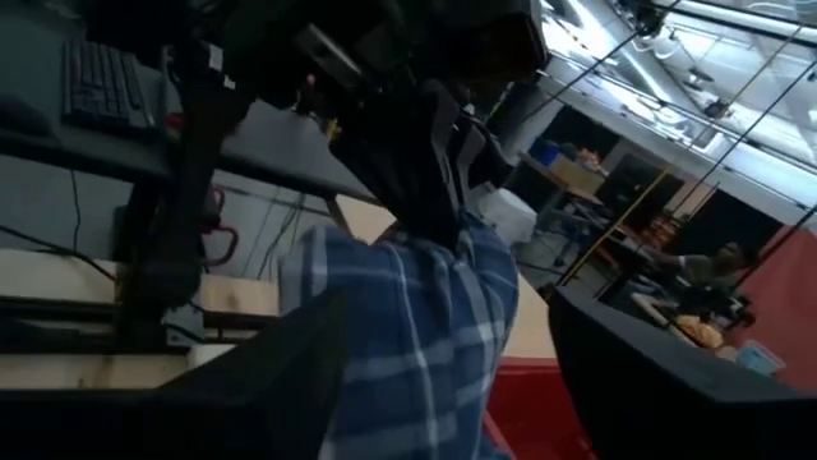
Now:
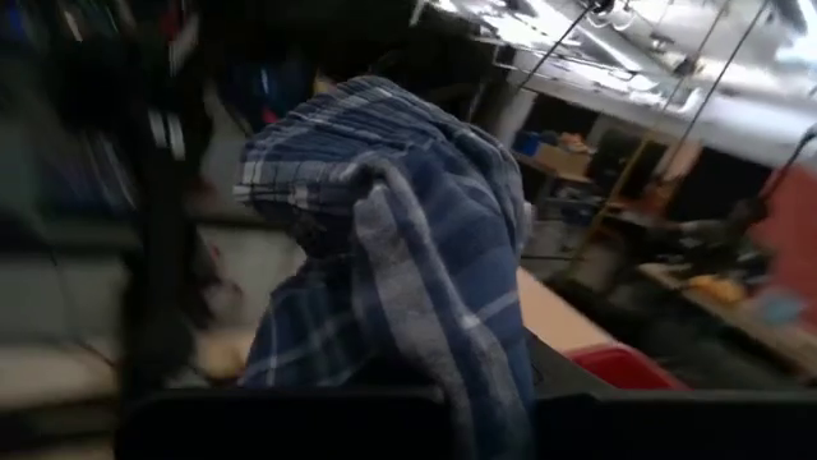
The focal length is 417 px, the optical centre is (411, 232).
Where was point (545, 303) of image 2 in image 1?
[537, 311]
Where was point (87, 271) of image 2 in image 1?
[98, 187]
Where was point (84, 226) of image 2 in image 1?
[104, 142]
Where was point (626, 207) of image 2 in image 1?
[630, 235]
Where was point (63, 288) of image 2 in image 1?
[73, 198]
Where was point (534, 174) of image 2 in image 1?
[545, 183]
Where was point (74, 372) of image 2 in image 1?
[74, 282]
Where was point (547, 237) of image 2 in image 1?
[543, 248]
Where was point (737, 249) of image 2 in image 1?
[729, 297]
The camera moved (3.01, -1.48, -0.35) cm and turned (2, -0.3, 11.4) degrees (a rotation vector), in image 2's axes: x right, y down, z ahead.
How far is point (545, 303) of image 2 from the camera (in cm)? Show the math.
Same point in image 1: (537, 311)
Lens distortion: small
Corrected for the turn = (537, 311) rotated by (-2, 0.3, -11.4) degrees = (555, 299)
Parallax in x = 555 - 545 = 10 px
Pixels from centre = 555 - 411 = 144 px
Depth = (focal length × move right - pixels from centre × move ahead) / parallax = (417 × 3.01 - 144 × (-0.35)) / 10 = (1255.17 - (-50.4)) / 10 = 1305.57 / 10 = 130.6 cm
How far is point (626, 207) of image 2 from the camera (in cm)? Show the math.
Same point in image 1: (630, 235)
Lens distortion: small
Corrected for the turn = (630, 235) rotated by (-2, 0.3, -11.4) degrees = (630, 206)
Parallax in x = 630 - 626 = 4 px, too small to triangulate
Depth ≈ 294.3 cm
